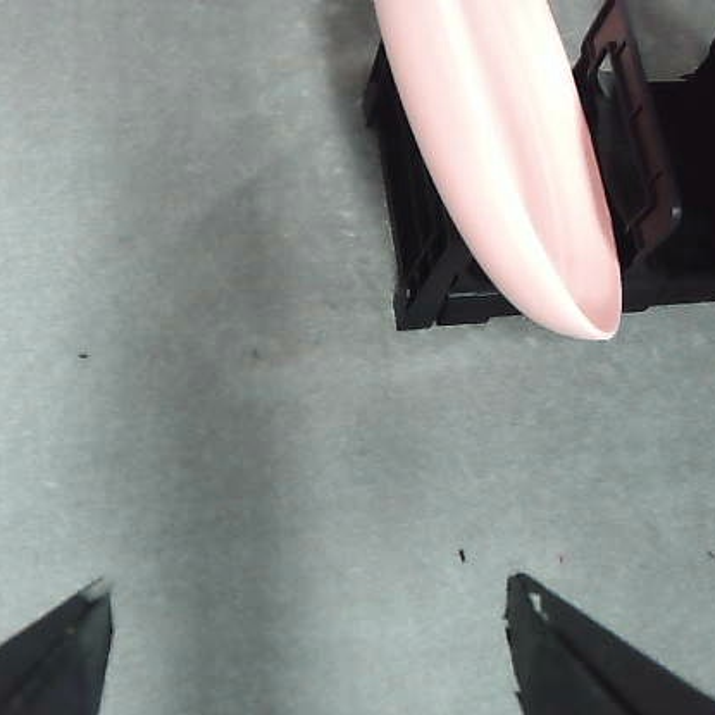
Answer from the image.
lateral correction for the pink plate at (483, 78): right
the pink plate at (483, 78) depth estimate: 23 cm
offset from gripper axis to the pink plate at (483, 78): right: 5 cm, up: 8 cm
